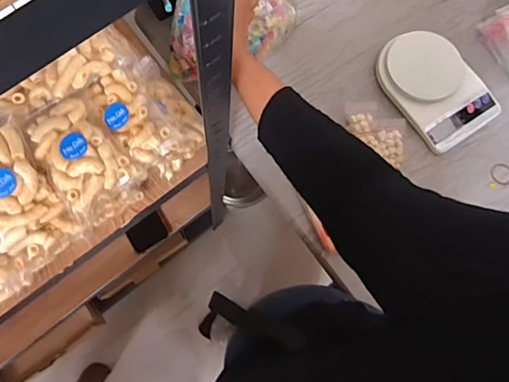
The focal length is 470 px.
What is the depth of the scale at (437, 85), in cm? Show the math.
Opposite edges: (392, 38), (471, 136)
True span ≈ 19.6 cm
Span in the image = √((471 − 392)² + (136 − 38)²) = 126 px
Depth = focal length × true span / span in the image = 470 × 19.6 / 126 = 73.1 cm
